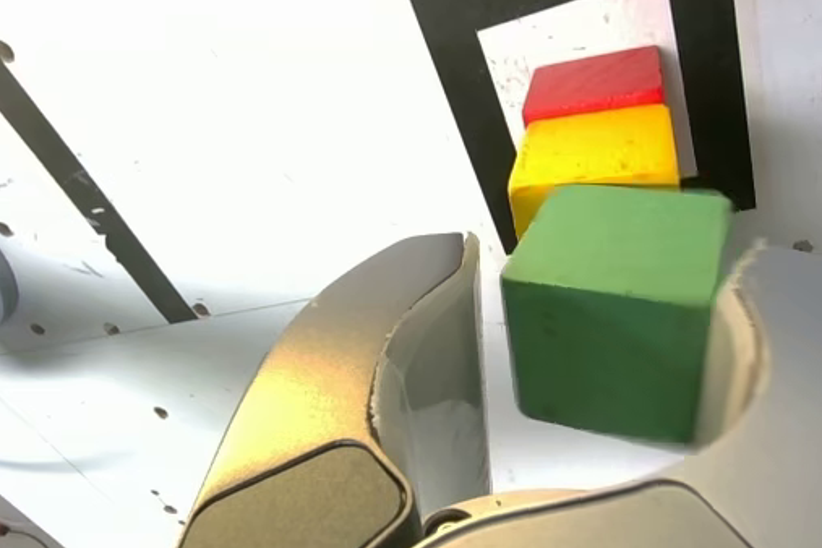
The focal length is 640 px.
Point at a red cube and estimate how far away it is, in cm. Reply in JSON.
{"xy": [595, 80], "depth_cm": 19.2}
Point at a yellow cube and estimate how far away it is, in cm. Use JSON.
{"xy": [592, 154], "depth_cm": 16.1}
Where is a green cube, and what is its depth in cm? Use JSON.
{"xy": [616, 310], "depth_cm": 10.6}
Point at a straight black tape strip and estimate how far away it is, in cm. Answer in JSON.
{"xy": [70, 179], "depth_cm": 28.3}
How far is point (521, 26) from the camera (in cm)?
20.7
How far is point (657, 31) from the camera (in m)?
0.20
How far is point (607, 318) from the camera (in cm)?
10.8
